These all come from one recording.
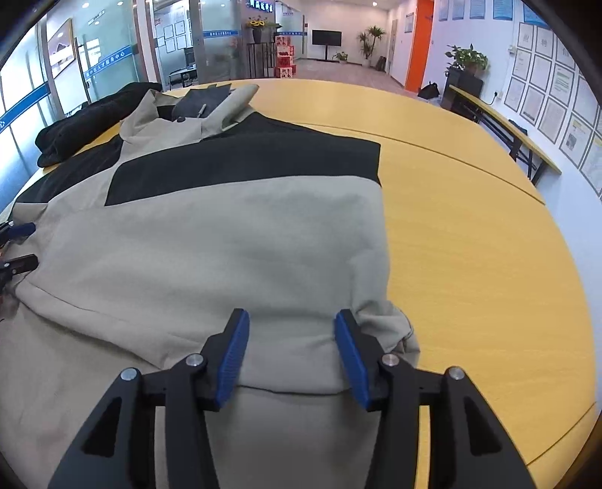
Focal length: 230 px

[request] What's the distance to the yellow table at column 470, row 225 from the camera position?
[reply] 17.0 centimetres, roughly.
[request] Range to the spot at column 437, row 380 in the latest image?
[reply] It's about 6.5 centimetres away.
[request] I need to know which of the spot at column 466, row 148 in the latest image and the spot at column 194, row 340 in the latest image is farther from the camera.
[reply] The more distant is the spot at column 466, row 148 in the latest image.
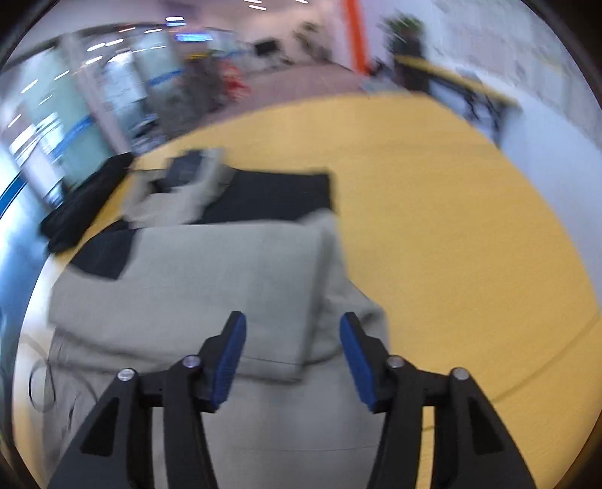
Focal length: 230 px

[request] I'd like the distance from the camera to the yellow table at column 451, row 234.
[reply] 20.9 centimetres from the camera.
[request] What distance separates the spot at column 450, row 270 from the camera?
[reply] Around 18.6 centimetres.
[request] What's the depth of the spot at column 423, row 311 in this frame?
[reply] Roughly 17.3 centimetres.
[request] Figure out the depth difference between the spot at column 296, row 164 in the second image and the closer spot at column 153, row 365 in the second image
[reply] 16.3 centimetres, approximately.
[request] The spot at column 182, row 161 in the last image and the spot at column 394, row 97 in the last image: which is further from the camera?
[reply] I think the spot at column 394, row 97 in the last image.
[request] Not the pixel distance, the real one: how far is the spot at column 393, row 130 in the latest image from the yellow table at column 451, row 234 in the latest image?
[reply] Approximately 26.4 centimetres.
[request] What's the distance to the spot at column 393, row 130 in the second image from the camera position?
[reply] The camera is 36.2 centimetres from the spot at column 393, row 130 in the second image.
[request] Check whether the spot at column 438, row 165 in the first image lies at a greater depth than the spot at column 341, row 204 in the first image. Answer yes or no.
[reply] Yes.
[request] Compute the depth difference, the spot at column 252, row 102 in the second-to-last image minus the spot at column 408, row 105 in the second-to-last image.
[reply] Something like -5.3 centimetres.
